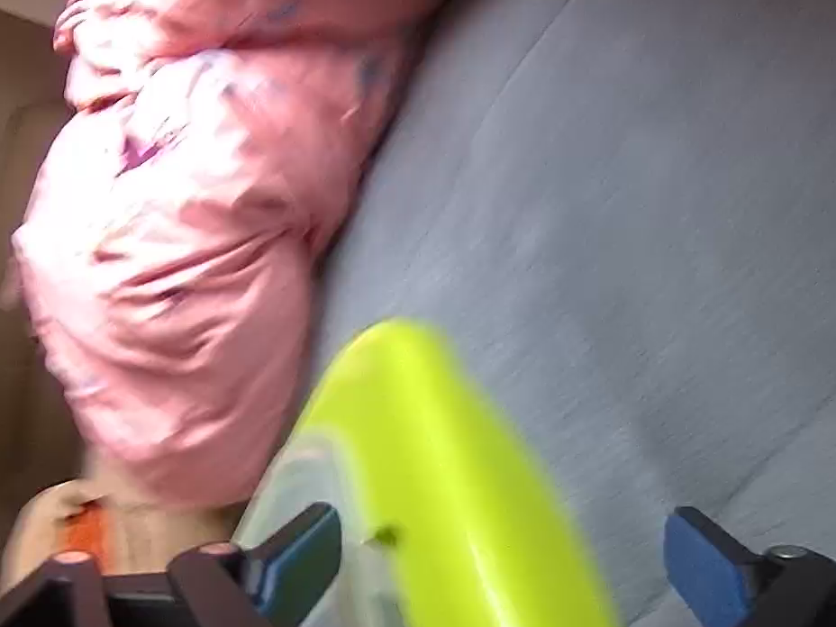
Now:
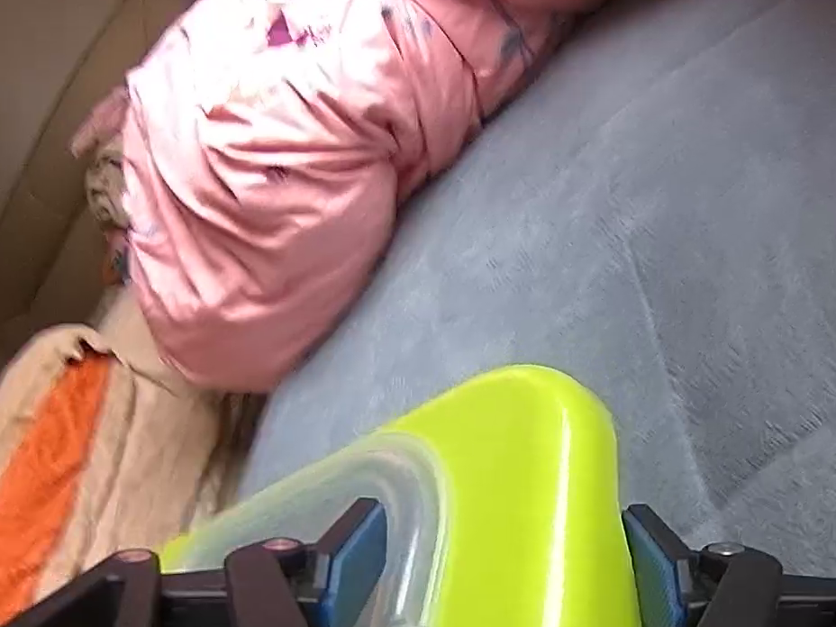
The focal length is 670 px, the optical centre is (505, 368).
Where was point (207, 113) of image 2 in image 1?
[89, 260]
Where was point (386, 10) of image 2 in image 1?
[227, 89]
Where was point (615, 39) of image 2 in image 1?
[467, 33]
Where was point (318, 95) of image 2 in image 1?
[186, 204]
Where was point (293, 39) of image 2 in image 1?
[145, 153]
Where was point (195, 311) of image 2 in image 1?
[153, 448]
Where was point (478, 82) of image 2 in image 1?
[349, 122]
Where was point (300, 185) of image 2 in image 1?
[202, 298]
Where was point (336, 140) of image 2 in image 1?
[222, 240]
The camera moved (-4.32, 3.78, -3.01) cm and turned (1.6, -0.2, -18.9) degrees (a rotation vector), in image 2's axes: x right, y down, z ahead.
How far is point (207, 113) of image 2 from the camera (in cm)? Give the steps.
Match in image 1: (89, 260)
Lens distortion: too large to triangulate
Depth by eye: about 56.6 cm
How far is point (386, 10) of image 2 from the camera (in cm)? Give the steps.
Match in image 1: (227, 89)
Lens distortion: too large to triangulate
Depth by eye: about 58.1 cm
